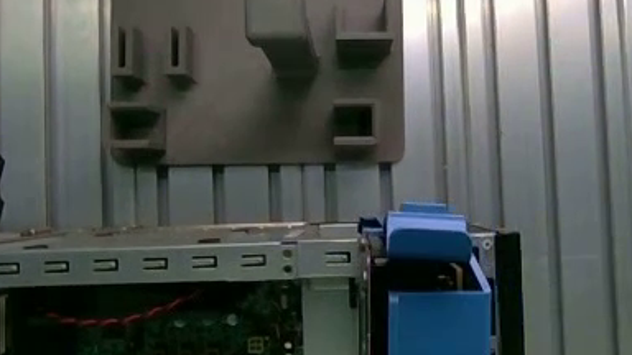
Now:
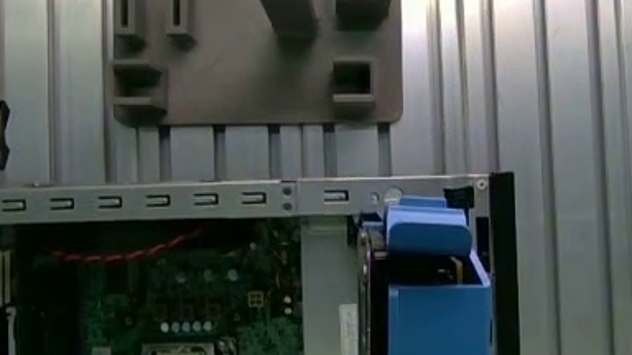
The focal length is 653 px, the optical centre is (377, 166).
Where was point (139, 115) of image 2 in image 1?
[136, 157]
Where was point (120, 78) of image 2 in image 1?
[117, 120]
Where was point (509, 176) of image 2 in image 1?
[515, 237]
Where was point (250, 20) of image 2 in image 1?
[250, 58]
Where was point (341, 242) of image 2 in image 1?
[344, 303]
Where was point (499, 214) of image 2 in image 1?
[505, 275]
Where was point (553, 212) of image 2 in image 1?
[558, 253]
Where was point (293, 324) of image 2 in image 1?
out of view
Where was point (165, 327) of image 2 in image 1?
out of view
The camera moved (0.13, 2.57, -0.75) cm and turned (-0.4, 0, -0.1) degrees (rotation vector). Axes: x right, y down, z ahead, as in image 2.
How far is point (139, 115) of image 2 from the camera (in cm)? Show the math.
Match in image 1: (136, 157)
Lens distortion: small
Without the rotation = (136, 157) rotated by (0.4, 0, 0.1) degrees = (136, 152)
Shift in y = 152 − 115 = 37 px
Pixels from centre = 152 − 166 = -14 px
Depth = (focal length × move down − pixels from centre × move ahead) / shift = (653 × 2.57 − (-14) × (-0.75)) / 37 = (1678.21 − 10.5) / 37 = 1667.71 / 37 = 45.1 cm
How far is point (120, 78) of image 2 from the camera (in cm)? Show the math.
Match in image 1: (117, 120)
Lens distortion: small
Without the rotation = (117, 120) rotated by (0.4, 0, 0.1) degrees = (117, 115)
Shift in y = 115 − 78 = 37 px
Pixels from centre = 115 − 166 = -51 px
Depth = (focal length × move down − pixels from centre × move ahead) / shift = (653 × 2.57 − (-51) × (-0.75)) / 37 = (1678.21 − 38.25) / 37 = 1639.96 / 37 = 44.3 cm
